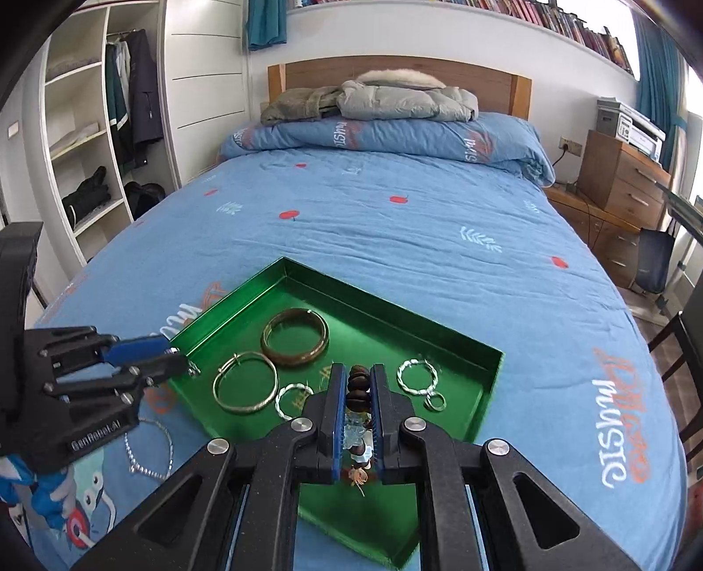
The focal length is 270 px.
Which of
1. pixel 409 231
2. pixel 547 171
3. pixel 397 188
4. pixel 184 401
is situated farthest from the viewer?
pixel 547 171

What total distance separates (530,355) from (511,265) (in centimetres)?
20.2

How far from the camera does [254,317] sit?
318 millimetres

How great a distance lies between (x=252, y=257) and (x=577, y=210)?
146.9cm

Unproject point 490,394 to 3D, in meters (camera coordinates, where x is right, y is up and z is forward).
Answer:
(0.123, -0.095, 0.204)

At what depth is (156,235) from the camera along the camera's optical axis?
1.777 ft

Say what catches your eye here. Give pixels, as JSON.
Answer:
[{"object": "beaded bracelet", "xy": [358, 387]}, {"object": "thin silver hoop", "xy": [246, 387]}]

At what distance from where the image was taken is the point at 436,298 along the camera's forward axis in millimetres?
349

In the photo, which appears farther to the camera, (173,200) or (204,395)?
(173,200)

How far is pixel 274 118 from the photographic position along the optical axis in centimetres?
104.9

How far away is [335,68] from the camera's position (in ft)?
3.992

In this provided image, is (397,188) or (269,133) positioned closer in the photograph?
(397,188)

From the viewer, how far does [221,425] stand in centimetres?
20.9

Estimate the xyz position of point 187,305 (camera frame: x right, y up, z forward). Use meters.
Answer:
(-0.235, -0.026, 0.337)

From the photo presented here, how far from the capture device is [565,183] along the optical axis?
4.051 feet

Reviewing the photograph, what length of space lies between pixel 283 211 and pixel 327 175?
0.913 feet

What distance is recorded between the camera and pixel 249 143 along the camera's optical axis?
3.648ft

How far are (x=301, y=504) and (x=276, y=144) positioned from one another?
1294 millimetres
